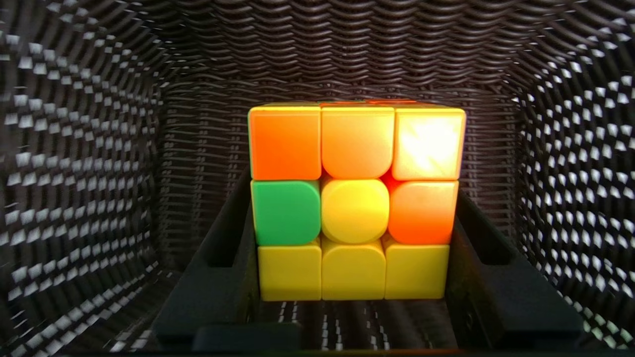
Could you tell me the width of the puzzle cube?
20 millimeters.
Work out how far the puzzle cube is from the camera's viewpoint.
93 millimeters.
